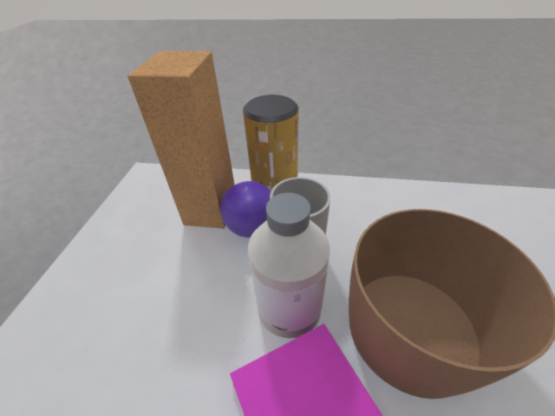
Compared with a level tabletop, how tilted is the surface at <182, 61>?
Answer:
Around 0°
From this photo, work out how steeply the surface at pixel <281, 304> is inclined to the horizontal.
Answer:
Around 90°
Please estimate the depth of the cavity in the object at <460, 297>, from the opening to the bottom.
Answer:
Around 0.09 m
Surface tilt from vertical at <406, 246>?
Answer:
Around 5°
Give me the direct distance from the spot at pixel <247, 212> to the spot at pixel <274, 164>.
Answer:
Around 0.08 m
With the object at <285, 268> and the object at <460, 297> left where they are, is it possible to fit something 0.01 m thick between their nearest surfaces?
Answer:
Yes
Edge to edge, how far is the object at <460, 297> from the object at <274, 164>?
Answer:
Around 0.15 m
